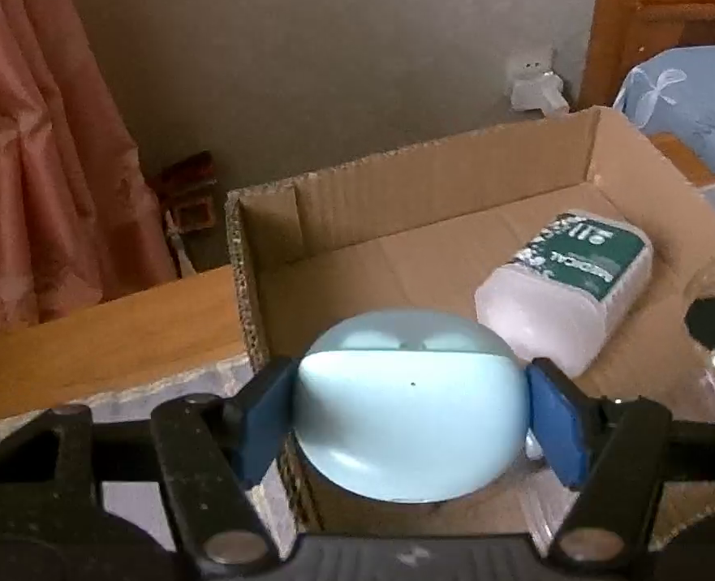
camera range to the blue case at pixel <409, 412> (cm): 13.0
the spot at pixel <329, 40> vs the spot at pixel <687, 362> farther: spot at pixel <329, 40>
depth at the spot at pixel <500, 445> (cm): 12.9
camera range to the spot at pixel <309, 260> (cm): 37.1
the spot at pixel <264, 350> z distance from camera (cm): 27.8
the blue case at pixel <409, 412>–the spot at pixel <309, 260> distance (cm): 24.9
